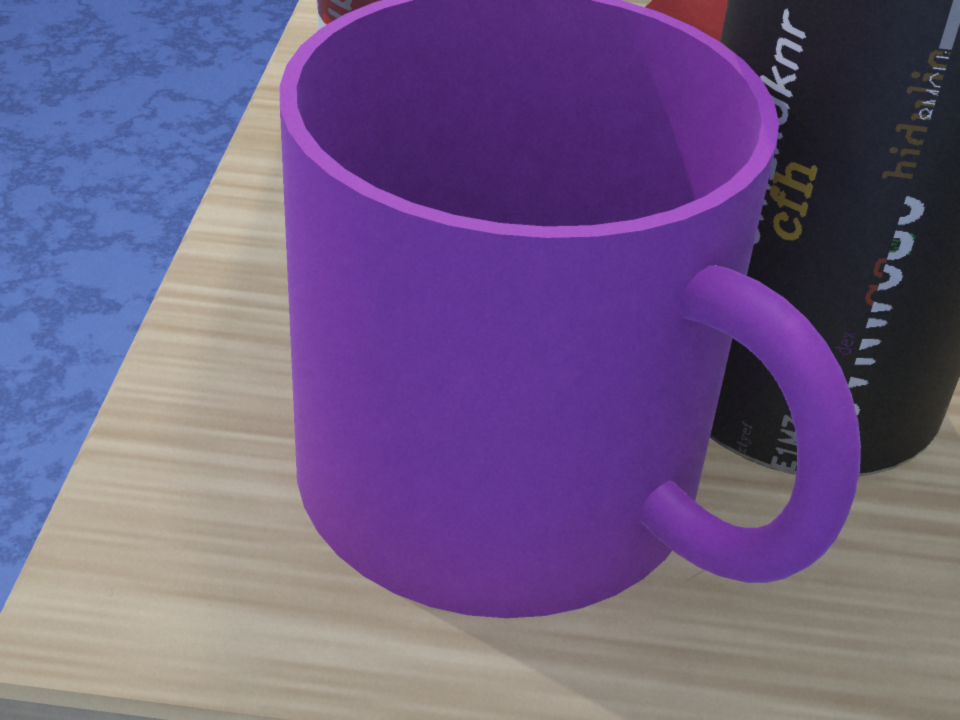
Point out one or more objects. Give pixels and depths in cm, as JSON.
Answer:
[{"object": "mug", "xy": [529, 344], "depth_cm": 22.1}]

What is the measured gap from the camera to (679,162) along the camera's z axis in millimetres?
277

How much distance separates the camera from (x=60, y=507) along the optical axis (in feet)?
0.923

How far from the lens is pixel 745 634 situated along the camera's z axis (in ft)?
0.873

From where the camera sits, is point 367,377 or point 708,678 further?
point 708,678

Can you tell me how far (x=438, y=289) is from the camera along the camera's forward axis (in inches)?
8.52

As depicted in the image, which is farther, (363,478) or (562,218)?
(562,218)

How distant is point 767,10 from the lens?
24.4cm

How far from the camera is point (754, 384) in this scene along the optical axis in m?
0.286

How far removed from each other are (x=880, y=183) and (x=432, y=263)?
0.088 m

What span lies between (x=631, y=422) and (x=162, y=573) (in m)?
0.100

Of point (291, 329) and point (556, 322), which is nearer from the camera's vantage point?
point (556, 322)

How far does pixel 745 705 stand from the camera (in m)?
0.253

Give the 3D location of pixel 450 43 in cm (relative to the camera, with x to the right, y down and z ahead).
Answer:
(-0.6, -6.4, 27.6)

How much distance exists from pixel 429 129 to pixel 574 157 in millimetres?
32

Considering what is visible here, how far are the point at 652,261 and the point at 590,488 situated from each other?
0.050m

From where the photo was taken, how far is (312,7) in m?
0.461

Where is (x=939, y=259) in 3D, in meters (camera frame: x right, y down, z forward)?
(0.087, -0.019, 0.258)
